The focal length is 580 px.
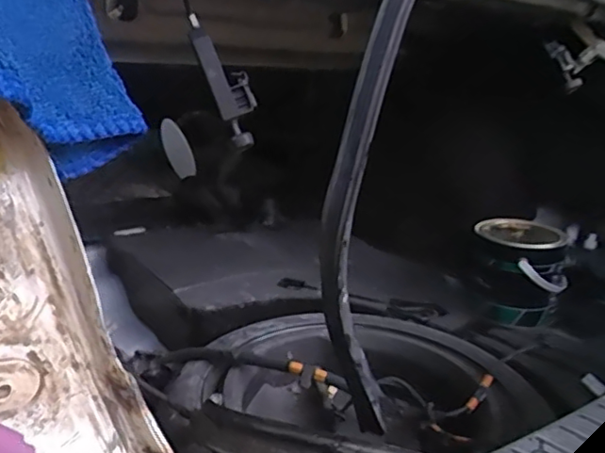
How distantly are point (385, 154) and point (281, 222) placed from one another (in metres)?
0.41

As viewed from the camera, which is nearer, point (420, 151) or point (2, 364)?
point (2, 364)

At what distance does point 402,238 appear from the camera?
127.0 cm

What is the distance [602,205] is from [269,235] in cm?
72.4

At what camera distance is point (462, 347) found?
97.2 centimetres

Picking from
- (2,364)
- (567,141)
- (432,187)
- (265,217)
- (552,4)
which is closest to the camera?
(2,364)

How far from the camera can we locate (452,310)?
1.12 metres

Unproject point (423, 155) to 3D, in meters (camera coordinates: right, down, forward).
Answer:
(0.326, -0.190, 1.563)

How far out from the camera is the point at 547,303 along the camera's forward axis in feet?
3.40

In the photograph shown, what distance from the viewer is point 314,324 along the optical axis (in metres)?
1.02

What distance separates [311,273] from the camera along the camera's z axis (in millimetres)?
1233

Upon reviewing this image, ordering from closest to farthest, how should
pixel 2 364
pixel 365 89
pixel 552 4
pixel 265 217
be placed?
1. pixel 2 364
2. pixel 365 89
3. pixel 552 4
4. pixel 265 217

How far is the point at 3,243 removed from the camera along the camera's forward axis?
0.585 feet

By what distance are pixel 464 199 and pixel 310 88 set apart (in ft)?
1.70

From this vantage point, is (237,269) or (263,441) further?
(237,269)

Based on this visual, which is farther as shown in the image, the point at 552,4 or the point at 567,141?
the point at 567,141

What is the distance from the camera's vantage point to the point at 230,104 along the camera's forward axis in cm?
52.3

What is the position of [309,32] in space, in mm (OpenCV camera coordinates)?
(15, -401, 1202)

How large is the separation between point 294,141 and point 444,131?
49.7 cm

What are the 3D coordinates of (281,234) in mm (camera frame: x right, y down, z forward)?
(-51, 20, 1404)

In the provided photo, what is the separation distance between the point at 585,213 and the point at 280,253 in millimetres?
665

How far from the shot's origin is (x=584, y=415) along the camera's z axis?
39.9 centimetres

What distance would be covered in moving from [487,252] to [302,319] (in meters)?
0.36
